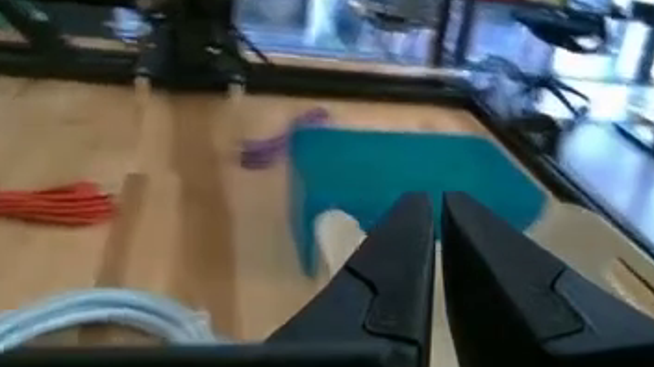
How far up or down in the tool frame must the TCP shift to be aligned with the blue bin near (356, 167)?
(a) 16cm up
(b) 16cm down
(b)

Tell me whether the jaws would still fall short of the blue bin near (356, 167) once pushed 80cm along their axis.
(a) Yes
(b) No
(b)

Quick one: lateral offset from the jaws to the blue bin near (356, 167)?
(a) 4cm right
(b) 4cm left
(b)

